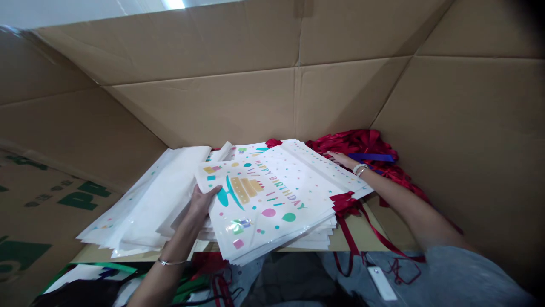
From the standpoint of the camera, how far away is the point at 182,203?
1.276ft

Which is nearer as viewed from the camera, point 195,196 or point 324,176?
point 195,196

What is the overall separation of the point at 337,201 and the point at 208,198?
1.247ft

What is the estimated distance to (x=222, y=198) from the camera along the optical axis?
0.403 meters

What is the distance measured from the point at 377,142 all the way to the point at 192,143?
2.979 ft

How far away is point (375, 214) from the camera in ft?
1.382

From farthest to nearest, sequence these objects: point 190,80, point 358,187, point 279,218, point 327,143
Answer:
point 327,143 → point 190,80 → point 358,187 → point 279,218

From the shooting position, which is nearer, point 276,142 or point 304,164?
point 304,164

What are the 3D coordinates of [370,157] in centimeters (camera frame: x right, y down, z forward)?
(39.8, 1.5, 53.3)

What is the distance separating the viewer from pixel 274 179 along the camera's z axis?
50.4cm

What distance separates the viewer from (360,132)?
62.3cm

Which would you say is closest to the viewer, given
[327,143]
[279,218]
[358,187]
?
[279,218]

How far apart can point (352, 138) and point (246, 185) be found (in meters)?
0.554

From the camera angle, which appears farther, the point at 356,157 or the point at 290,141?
the point at 290,141

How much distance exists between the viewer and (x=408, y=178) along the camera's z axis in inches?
18.76

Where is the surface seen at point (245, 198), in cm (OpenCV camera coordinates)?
(-7.7, 17.7, 40.5)

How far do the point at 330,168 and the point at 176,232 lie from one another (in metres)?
0.528

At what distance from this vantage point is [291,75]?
476mm

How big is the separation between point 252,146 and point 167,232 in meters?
0.532

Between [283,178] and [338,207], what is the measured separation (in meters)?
0.206

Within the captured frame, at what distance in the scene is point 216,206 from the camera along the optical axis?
1.262 ft

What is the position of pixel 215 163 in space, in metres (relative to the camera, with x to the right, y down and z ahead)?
(-0.234, 0.049, 0.562)

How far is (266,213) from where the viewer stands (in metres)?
0.372
